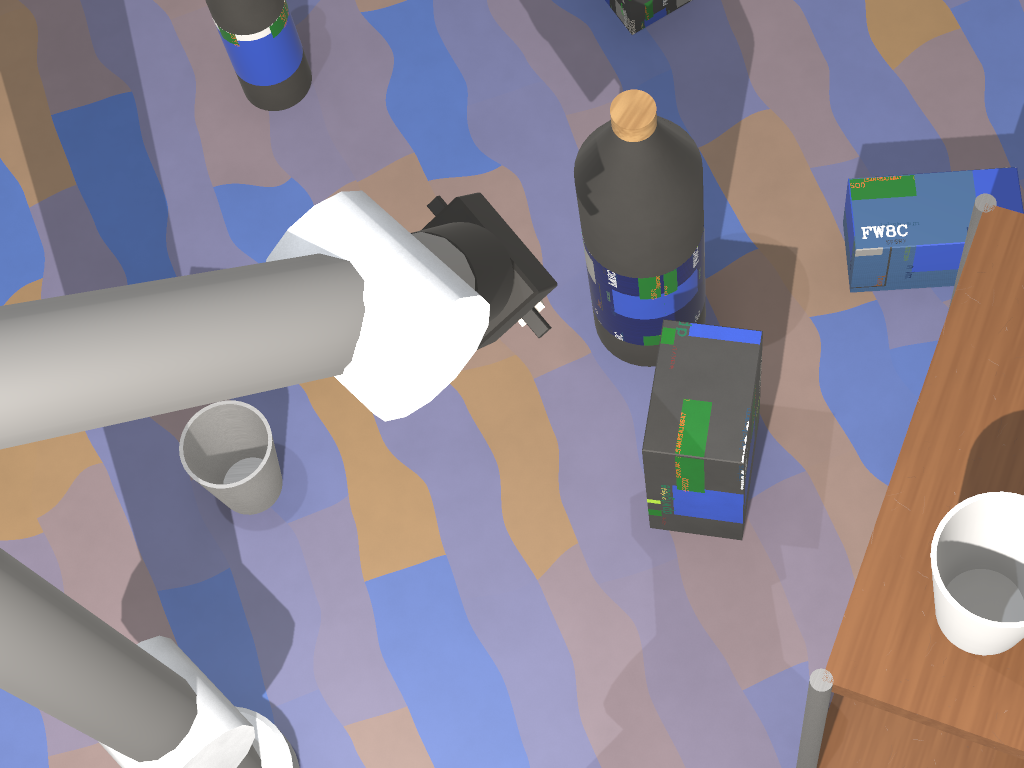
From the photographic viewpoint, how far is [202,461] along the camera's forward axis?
4.858ft

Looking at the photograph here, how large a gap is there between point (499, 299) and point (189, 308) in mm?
244

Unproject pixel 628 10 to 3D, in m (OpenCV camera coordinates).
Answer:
(0.097, -0.310, 1.621)

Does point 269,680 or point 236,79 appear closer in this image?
point 269,680

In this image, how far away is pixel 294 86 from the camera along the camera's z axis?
1.636m

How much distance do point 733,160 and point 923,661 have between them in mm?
591

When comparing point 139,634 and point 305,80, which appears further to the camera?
point 305,80

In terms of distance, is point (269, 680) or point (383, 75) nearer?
point (269, 680)

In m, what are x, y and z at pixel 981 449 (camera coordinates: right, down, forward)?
(0.279, 0.039, 1.161)

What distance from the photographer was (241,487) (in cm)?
143.6

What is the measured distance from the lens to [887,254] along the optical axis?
4.845ft

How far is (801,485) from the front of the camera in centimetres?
147.7

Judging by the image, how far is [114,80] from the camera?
1685 millimetres

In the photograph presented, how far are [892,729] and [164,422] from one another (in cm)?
60.9

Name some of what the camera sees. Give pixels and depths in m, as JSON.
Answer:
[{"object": "cup", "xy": [232, 456], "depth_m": 1.517}, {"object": "box", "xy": [916, 225], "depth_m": 1.472}]

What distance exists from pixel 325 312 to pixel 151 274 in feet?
2.437

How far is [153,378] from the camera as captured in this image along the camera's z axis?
2.741 ft

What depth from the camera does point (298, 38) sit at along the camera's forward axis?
1.613 m
